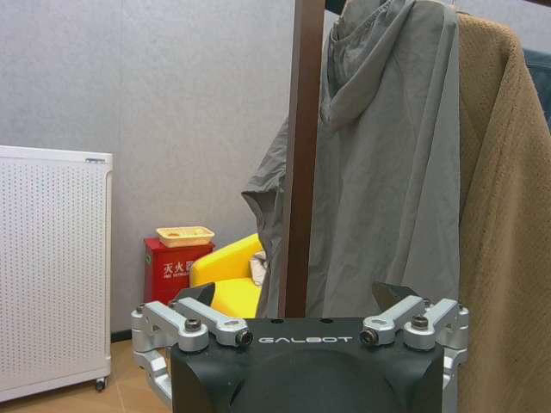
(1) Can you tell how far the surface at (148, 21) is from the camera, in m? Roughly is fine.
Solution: Maybe 1.82 m.
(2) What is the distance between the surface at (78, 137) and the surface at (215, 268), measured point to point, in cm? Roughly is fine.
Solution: My estimate is 98 cm.
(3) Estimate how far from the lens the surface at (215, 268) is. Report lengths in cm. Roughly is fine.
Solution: 186 cm or so.
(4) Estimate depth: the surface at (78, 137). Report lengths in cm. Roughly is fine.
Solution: Roughly 173 cm.
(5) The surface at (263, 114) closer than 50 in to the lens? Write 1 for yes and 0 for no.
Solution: 0
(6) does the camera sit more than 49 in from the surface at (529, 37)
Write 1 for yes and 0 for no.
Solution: 1
